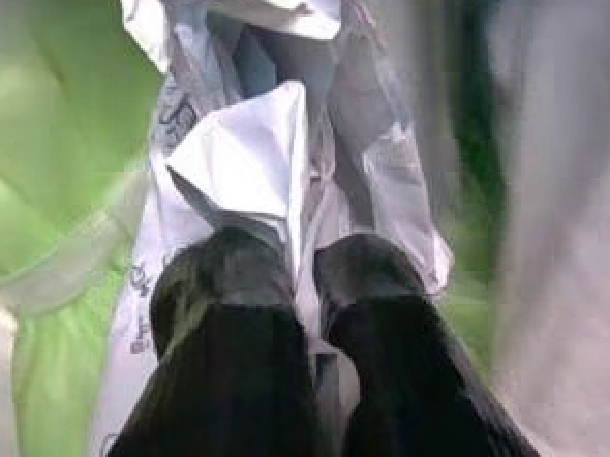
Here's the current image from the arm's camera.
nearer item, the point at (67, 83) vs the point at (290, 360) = point at (290, 360)
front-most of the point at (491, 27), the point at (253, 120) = point at (253, 120)
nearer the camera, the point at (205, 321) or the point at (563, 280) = point at (205, 321)
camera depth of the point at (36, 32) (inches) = 15
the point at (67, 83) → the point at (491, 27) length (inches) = 8
